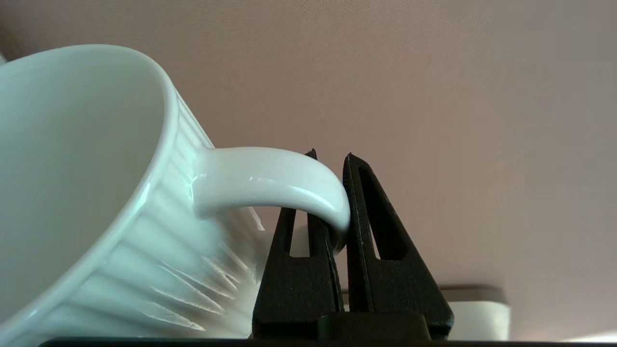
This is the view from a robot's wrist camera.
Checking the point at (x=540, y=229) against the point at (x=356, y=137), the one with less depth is the point at (x=356, y=137).
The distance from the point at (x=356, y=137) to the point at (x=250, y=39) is 5 inches.
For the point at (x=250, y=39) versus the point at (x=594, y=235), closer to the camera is the point at (x=250, y=39).
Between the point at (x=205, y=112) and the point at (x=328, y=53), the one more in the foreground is the point at (x=328, y=53).
